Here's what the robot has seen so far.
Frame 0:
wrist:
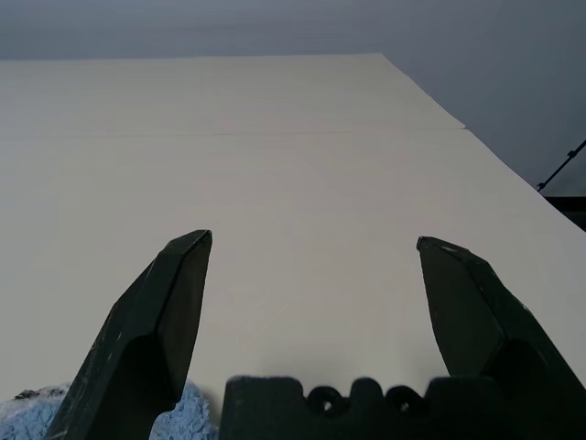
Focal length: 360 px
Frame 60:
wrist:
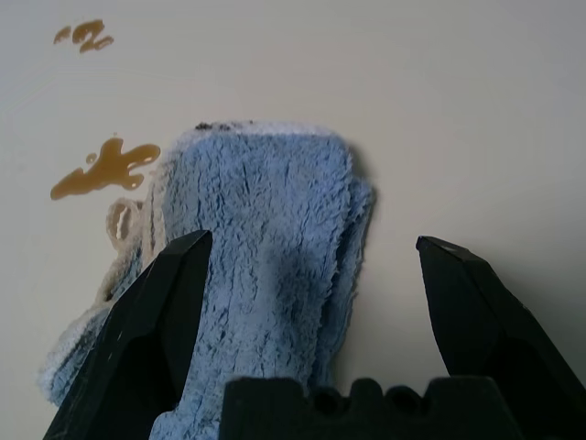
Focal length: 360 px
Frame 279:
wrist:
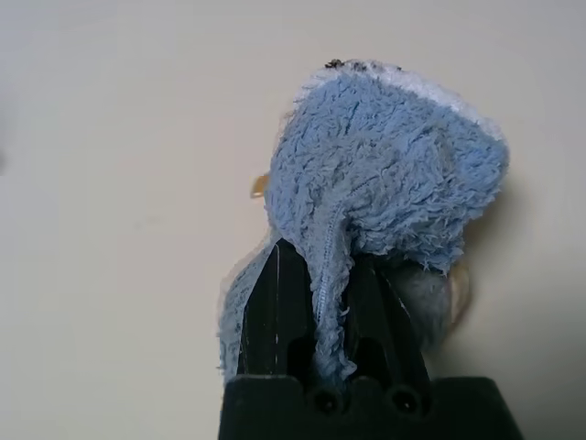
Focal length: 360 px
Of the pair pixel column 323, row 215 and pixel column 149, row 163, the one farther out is pixel column 149, row 163.
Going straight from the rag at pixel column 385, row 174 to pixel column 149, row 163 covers 0.152 m.
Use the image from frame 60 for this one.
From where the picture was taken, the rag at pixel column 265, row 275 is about 0.160 m away.
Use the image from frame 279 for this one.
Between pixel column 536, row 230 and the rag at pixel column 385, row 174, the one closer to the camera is the rag at pixel column 385, row 174.
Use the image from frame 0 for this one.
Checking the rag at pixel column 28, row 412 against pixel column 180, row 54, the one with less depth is the rag at pixel column 28, row 412.
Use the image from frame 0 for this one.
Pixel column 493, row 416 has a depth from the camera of 0.058 m.
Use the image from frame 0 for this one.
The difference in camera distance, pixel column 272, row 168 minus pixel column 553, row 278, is 0.135 m.
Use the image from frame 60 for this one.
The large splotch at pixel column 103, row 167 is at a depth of 0.230 m.
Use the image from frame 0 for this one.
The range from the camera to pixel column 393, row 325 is 0.203 m.
